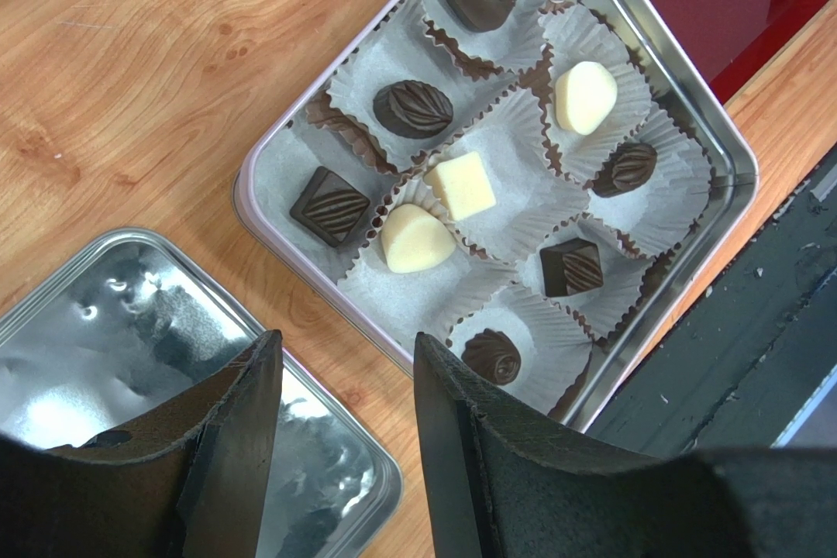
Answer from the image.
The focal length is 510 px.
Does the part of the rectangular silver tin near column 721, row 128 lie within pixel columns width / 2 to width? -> yes
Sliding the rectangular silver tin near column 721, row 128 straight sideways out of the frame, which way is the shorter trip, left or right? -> right
